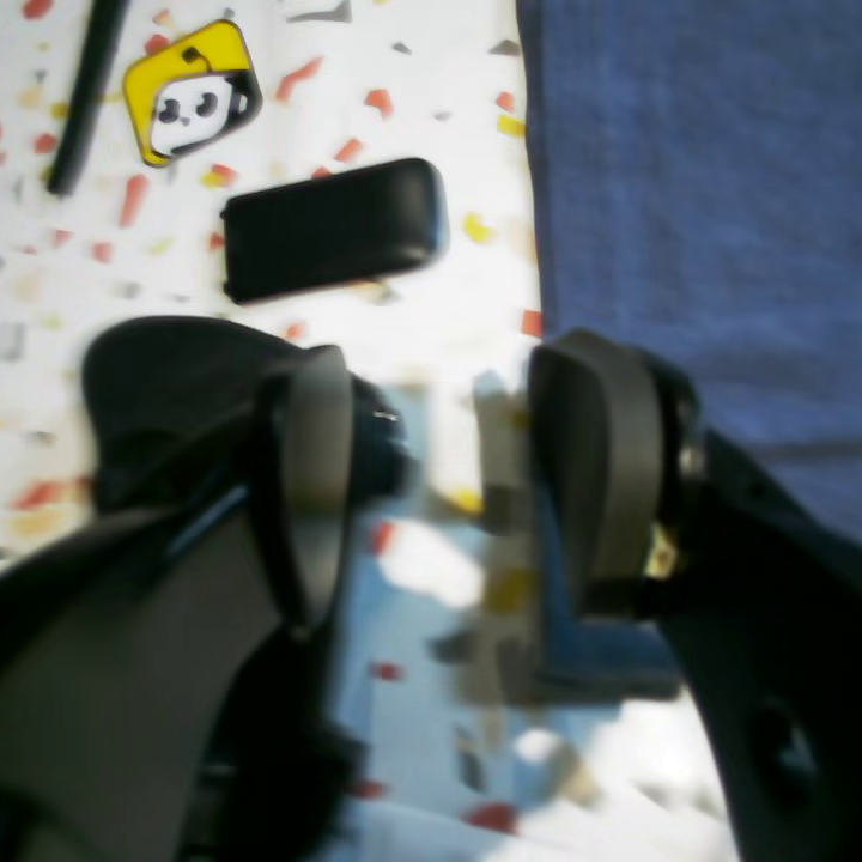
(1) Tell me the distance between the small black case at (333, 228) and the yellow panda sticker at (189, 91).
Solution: approx 3.6 inches
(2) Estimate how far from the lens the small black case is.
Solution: About 8.1 inches from the camera.
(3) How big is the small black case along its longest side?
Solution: My estimate is 3.0 inches.
